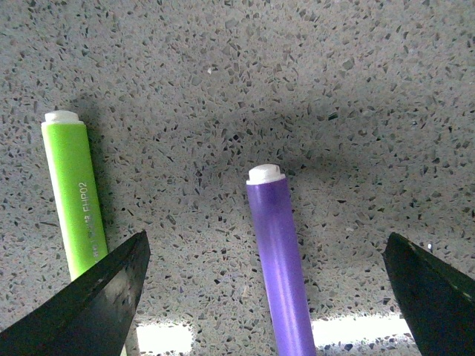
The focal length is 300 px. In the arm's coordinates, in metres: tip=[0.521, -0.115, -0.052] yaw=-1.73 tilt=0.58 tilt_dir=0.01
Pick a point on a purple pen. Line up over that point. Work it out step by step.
Purple pen: pixel (278, 253)
Spot straight below the gripper: (263, 240)
Offset right in the image: about 0.006 m
Offset up in the image: about -0.004 m
Image right, in the arm's axes = (cos(yaw), sin(yaw)) = (cos(-1.73), sin(-1.73)) = (-0.159, -0.987)
Image up, in the arm's axes = (-sin(yaw), cos(yaw)) = (0.987, -0.159)
Move = offset right * image right + offset up * image up = 0.006 * (-0.159, -0.987) + (-0.004) * (0.987, -0.159) = (-0.005, -0.005) m
New position = tip + move = (0.521, -0.115) + (-0.005, -0.005) = (0.516, -0.120) m
Distance to move = sqrt((-0.005)^2 + (-0.005)^2) = 0.007 m
Lined up before the move (within 0.02 m)? 0.007 < 0.02, so yes
